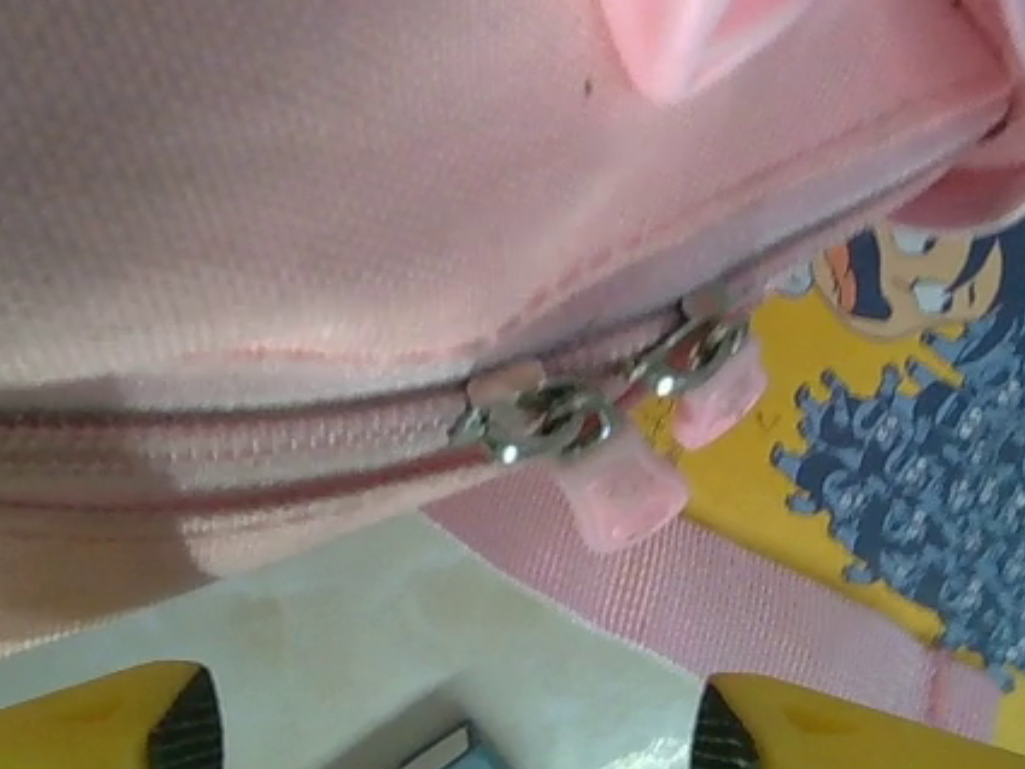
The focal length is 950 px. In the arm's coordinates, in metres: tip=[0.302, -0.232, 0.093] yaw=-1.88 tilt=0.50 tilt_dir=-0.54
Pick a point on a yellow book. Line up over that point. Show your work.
Yellow book: at (987, 447)
Going straight down, the gripper lands at: (401, 569)
Gap right in the picture ≈ 0.103 m
Gap up in the picture ≈ 0.023 m
Picture right, in the arm's axes = (cos(yaw), sin(yaw)) = (cos(-1.88), sin(-1.88)) = (-0.304, -0.953)
Picture up, in the arm's axes = (-sin(yaw), cos(yaw)) = (0.953, -0.304)
Move = gap right × picture right + gap up × picture up = 0.103 × (-0.304, -0.953) + 0.023 × (0.953, -0.304) = (-0.009, -0.105) m
New position = tip + move = (0.302, -0.232) + (-0.009, -0.105) = (0.293, -0.337) m
Distance to move = √((-0.009)² + (-0.105)²) = 0.105 m
Lined up already (within 0.02 m)? 0.105 ≥ 0.02, so no
